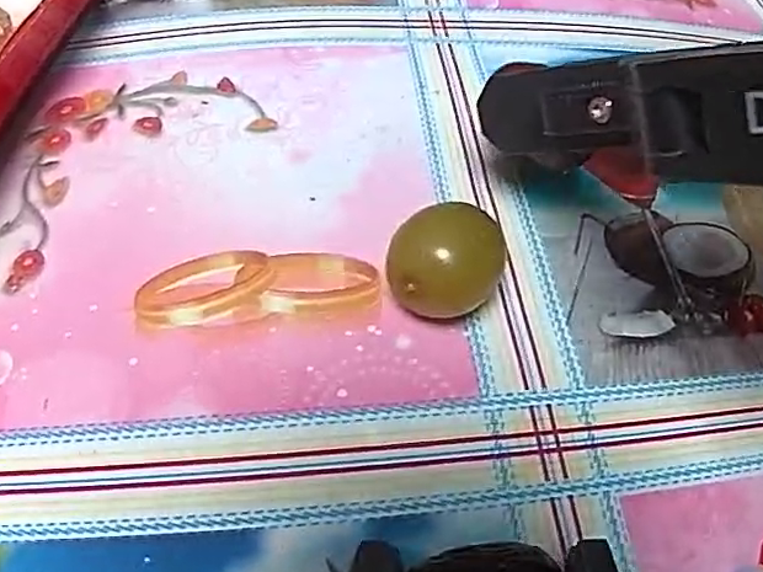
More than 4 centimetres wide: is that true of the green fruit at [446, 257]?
No.
